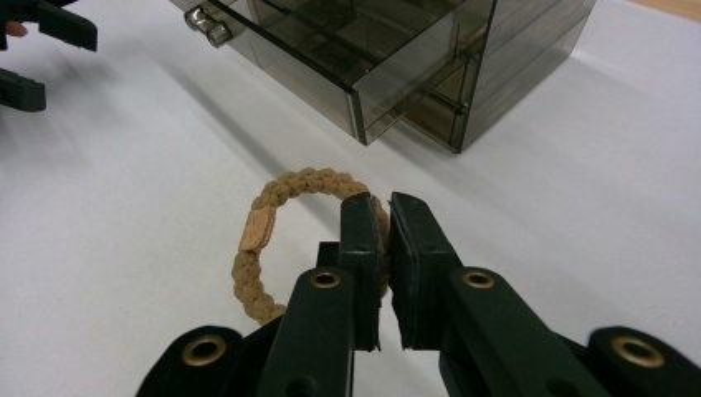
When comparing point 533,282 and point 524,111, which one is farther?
point 524,111

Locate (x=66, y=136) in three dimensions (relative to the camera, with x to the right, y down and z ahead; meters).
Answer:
(-0.222, -0.048, 0.280)

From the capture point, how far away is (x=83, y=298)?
7.86 inches

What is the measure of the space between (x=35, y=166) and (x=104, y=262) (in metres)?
0.120

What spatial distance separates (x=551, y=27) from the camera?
206 millimetres

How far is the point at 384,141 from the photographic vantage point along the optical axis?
241mm

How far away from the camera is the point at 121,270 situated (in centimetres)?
20.7

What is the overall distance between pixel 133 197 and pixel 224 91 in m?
0.109

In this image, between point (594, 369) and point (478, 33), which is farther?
point (478, 33)

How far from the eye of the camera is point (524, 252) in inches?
7.39

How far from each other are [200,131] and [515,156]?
0.719ft

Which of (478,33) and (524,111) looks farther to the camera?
(524,111)

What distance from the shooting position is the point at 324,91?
141 millimetres

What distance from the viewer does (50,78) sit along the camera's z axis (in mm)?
327

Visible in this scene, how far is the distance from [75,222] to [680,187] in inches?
14.34

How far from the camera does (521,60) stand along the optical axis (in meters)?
0.203

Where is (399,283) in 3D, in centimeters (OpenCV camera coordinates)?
(1.2, 2.0, 8.5)

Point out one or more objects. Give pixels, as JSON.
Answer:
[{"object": "tan braided bracelet", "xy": [276, 240]}]
